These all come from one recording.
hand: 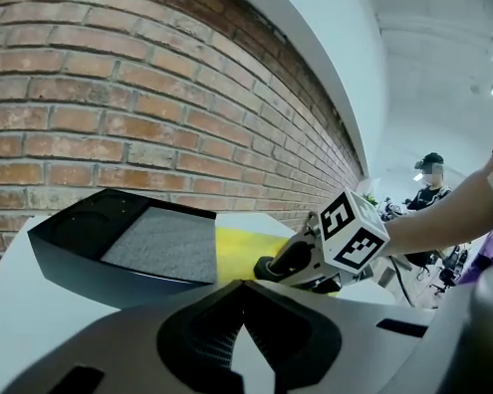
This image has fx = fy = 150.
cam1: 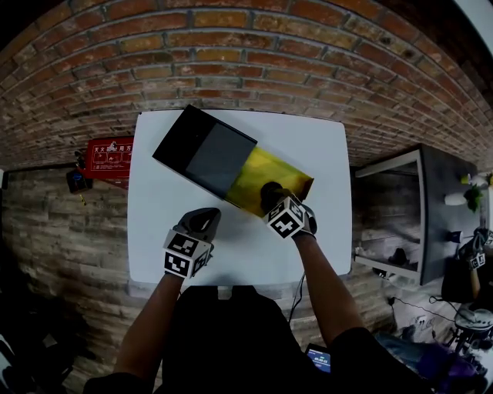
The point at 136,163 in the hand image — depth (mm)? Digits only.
300
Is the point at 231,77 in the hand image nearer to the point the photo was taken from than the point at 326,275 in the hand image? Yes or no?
no
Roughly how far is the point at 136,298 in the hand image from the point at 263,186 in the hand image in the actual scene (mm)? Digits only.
568
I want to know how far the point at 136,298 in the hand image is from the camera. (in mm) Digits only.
123
